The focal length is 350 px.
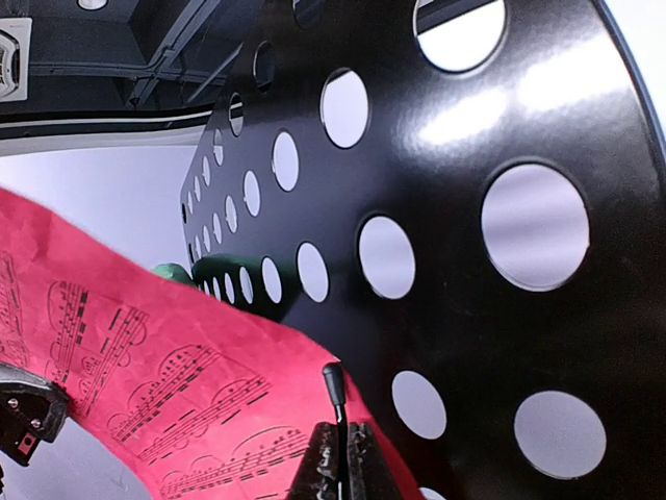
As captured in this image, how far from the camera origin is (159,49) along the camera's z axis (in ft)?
7.708

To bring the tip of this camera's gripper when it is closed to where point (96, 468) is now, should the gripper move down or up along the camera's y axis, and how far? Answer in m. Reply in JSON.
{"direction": "down", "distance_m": 0.452}

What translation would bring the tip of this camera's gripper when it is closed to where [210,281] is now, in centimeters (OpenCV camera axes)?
(-10.9, -2.6, 19.3)

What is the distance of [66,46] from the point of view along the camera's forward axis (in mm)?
1840

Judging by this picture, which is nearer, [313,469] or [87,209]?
[313,469]

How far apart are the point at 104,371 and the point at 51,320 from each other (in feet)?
0.111

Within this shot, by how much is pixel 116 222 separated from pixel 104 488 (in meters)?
0.634

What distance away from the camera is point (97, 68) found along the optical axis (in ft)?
6.937

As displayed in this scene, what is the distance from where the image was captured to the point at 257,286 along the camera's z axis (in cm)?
19.1

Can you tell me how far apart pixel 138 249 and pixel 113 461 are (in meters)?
0.515

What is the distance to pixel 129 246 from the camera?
2.352 feet

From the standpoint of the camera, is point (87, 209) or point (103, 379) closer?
point (103, 379)

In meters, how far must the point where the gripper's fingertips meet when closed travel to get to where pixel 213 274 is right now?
0.206

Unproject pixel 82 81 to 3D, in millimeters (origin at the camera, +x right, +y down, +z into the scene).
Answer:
(-2130, -1381, 2198)

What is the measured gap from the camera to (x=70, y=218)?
2.031ft

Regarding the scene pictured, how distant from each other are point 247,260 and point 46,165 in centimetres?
72.9

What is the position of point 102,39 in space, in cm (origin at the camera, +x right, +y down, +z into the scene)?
(-190.9, -168.8, 208.3)

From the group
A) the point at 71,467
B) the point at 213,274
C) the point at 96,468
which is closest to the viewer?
the point at 213,274

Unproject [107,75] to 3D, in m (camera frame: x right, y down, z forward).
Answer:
(-1.925, -1.435, 2.286)

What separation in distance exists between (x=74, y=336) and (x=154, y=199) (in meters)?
0.742

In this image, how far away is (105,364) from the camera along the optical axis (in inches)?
5.04

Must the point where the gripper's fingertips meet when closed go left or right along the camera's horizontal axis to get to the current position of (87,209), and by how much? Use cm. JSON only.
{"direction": "left", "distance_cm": 55.8}

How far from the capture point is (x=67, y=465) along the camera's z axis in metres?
0.524

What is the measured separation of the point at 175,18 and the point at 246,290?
2.881m

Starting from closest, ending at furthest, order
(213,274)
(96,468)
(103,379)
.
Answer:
(103,379)
(213,274)
(96,468)

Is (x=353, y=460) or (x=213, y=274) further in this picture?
(x=213, y=274)

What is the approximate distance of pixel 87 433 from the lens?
0.580 m
